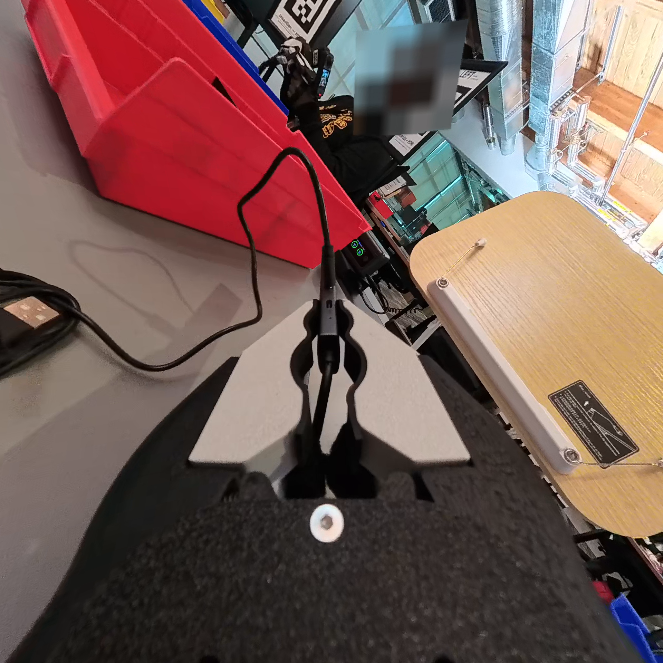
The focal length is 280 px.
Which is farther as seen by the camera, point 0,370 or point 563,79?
point 563,79

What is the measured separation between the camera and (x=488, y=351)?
0.270 meters

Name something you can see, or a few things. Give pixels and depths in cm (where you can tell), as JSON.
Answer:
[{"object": "USB-A plug", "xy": [30, 315], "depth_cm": 11.5}, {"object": "black cable", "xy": [254, 267]}, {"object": "slim grey hub", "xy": [328, 319], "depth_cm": 12.2}, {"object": "grey table", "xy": [107, 251], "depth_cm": 16.7}]

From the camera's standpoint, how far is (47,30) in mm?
178

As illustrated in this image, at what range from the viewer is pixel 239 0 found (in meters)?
2.556

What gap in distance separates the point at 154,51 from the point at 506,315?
0.452m

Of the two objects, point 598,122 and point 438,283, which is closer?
point 438,283

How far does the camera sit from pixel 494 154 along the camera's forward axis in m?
4.948

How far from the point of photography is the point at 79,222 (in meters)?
0.163

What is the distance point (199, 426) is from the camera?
2.81 inches

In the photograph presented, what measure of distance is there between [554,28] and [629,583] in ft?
18.021

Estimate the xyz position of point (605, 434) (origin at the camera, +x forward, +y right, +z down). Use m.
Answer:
(0.253, 0.249, 0.094)

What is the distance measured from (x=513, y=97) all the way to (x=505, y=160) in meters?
1.145

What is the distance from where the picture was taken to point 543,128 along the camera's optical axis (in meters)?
3.586

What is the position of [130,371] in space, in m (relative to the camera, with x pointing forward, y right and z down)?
(0.137, -0.099, 0.020)

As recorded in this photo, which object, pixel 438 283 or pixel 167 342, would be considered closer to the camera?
pixel 167 342

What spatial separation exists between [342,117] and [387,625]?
55.41 inches

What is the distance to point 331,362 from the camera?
115 mm
